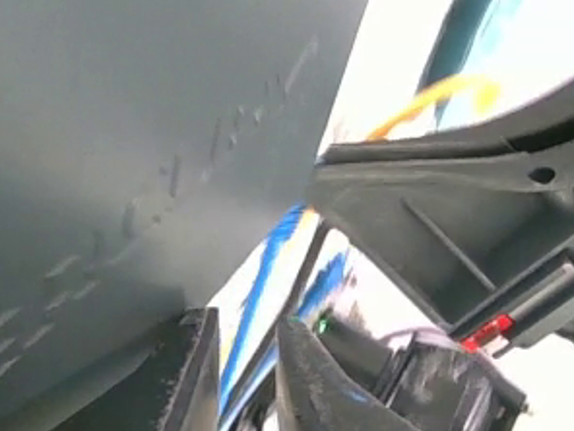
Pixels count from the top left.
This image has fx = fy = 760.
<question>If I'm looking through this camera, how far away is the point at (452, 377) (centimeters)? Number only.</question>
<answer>48</answer>
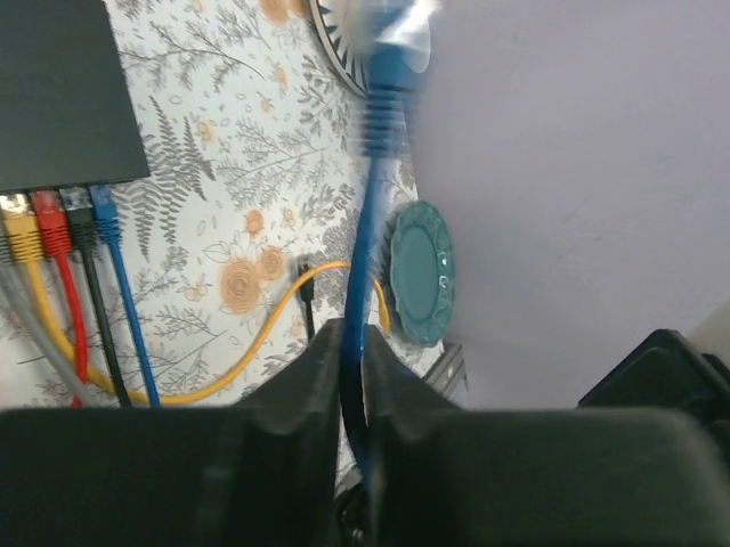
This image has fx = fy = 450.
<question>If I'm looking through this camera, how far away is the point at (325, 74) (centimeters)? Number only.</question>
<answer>47</answer>
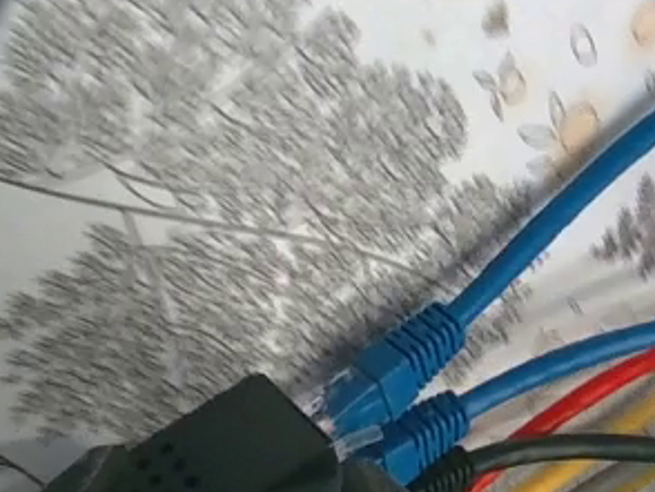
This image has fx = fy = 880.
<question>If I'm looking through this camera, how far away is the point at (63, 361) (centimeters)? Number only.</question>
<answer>14</answer>
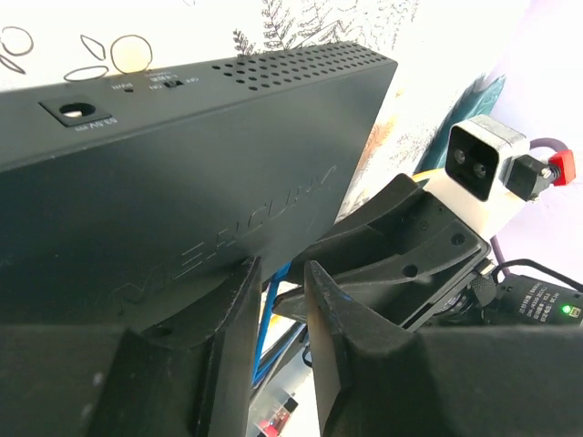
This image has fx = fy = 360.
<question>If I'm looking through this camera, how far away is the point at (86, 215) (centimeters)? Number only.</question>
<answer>7</answer>
